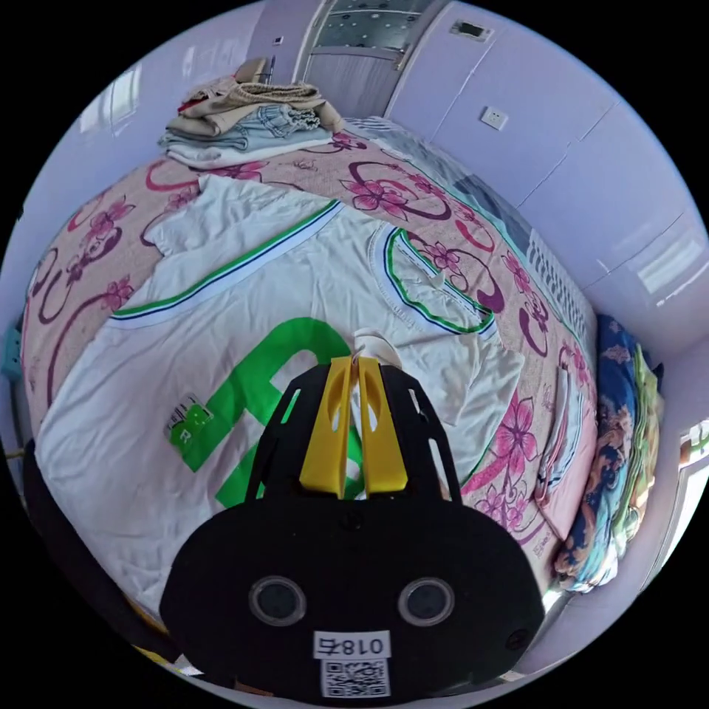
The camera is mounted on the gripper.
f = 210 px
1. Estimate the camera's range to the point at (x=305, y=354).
8.2 inches
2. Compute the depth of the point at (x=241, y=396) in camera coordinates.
7.0 inches
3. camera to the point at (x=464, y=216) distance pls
16.1 inches
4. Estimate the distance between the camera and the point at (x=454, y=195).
18.3 inches
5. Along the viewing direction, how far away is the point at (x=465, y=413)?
9.6 inches
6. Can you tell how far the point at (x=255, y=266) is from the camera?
8.5 inches
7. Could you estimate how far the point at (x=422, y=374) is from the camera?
9.3 inches
